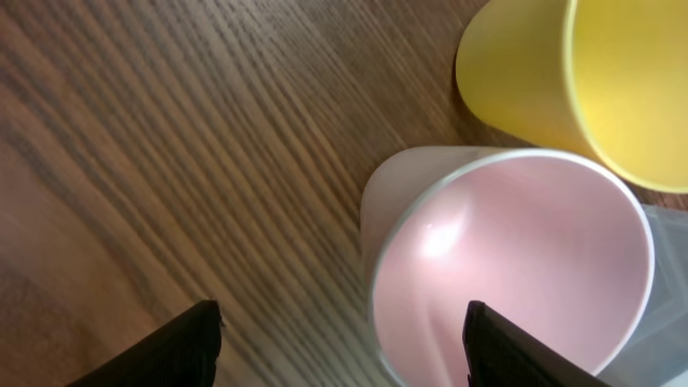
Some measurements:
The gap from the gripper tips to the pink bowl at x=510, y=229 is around 8.4 centimeters.
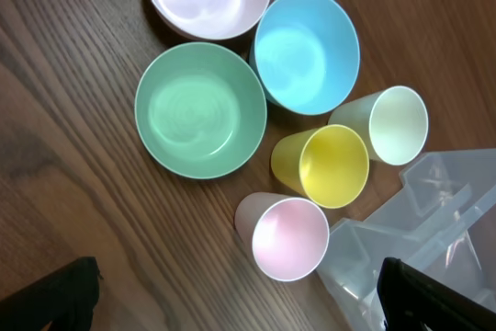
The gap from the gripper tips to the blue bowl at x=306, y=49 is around 30.5 centimeters.
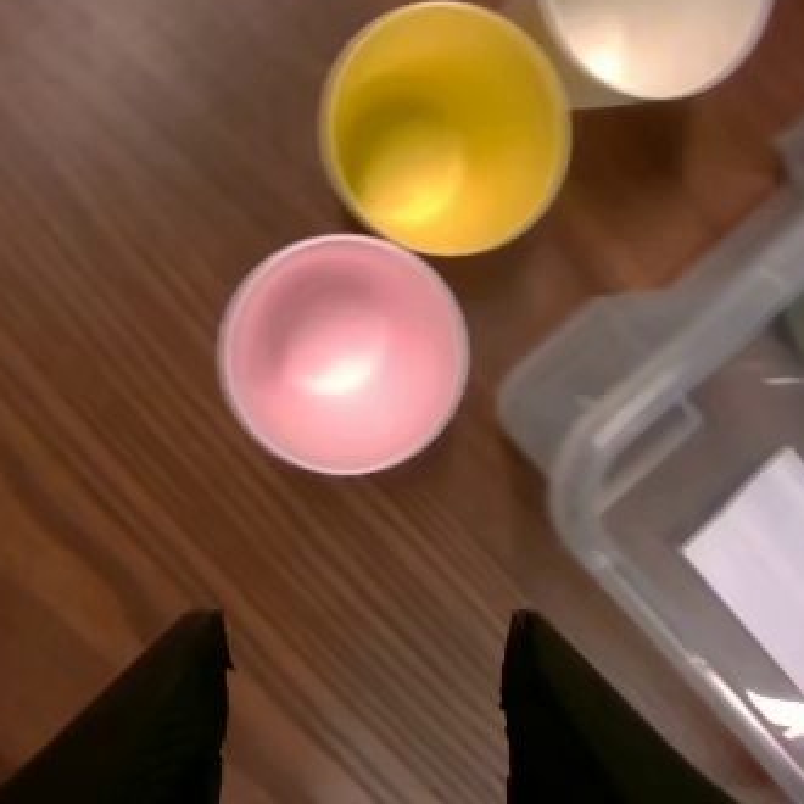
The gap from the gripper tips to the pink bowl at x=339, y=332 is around 23.8 centimeters.
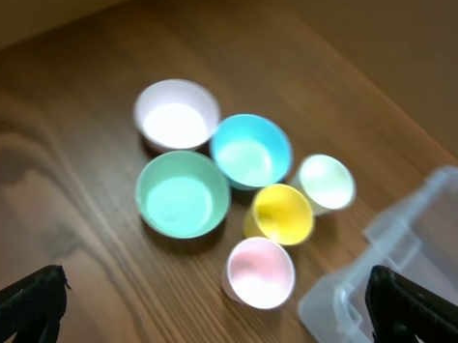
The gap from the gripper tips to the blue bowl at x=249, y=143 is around 42.5 centimeters.
